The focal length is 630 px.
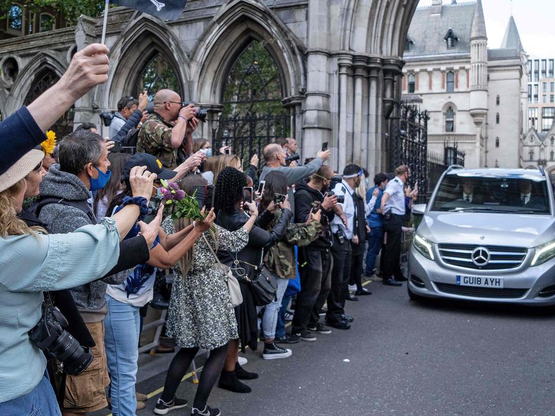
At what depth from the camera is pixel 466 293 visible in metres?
7.89

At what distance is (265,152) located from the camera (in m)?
6.86

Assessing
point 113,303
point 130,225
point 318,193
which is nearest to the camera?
point 130,225

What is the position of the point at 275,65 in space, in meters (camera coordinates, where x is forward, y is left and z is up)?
(13.59, 0.05, 3.10)

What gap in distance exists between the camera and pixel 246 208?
4895 millimetres

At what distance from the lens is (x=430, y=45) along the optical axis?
244 ft

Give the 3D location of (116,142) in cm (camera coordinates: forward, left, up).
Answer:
(570, 147, 60)

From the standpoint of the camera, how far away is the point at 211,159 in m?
5.22

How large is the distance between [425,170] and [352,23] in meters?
4.01

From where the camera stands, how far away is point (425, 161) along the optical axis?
14629 millimetres

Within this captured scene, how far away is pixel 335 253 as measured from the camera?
24.1ft

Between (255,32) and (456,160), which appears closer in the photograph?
(255,32)

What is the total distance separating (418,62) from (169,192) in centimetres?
7357

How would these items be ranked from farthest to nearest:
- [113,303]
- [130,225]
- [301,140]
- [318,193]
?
[301,140] > [318,193] > [113,303] > [130,225]

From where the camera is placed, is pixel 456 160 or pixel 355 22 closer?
pixel 355 22

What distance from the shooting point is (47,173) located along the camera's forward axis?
3284mm

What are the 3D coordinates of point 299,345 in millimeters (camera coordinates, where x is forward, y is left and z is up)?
(6604, -238, -1452)

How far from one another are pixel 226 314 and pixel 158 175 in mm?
1115

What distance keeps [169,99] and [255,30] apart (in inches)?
329

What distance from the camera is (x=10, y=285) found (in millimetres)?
2099

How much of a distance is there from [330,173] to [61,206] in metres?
4.27

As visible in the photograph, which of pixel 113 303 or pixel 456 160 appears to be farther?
pixel 456 160

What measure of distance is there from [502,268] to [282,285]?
308 cm
